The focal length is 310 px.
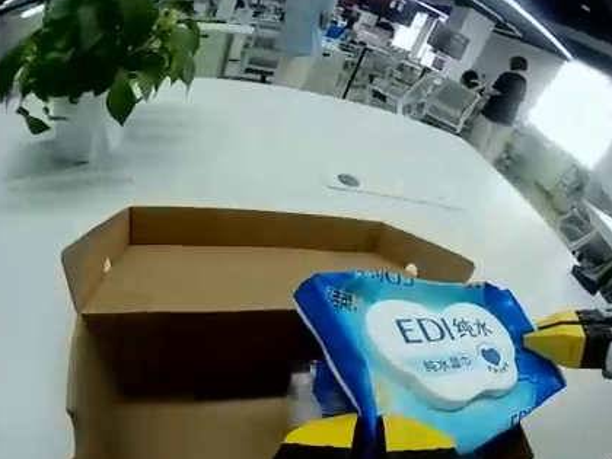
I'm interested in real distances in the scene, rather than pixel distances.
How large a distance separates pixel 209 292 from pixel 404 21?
11.115ft

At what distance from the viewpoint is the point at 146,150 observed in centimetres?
47.7

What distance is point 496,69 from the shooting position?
433.3cm

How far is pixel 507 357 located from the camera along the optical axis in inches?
5.74

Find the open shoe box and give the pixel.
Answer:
(168, 331)

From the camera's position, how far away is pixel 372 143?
728 millimetres

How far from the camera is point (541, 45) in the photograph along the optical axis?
356.8 centimetres

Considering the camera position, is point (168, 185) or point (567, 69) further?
point (567, 69)

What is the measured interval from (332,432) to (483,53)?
6742mm

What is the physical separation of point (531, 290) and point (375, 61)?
4.647 metres

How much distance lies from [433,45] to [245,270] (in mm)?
3655

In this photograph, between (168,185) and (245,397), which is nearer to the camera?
(245,397)

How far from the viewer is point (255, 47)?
101.82 inches

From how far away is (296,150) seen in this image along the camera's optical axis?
1.917 feet

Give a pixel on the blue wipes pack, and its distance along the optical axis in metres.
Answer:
(427,348), 0.135 metres

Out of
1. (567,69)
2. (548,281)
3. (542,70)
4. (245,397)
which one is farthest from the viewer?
(542,70)

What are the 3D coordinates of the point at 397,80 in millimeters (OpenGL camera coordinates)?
(1282, 2367, -4253)

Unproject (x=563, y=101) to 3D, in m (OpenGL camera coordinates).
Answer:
(3.898, 2.318, -3.338)

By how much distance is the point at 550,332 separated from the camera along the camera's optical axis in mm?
149
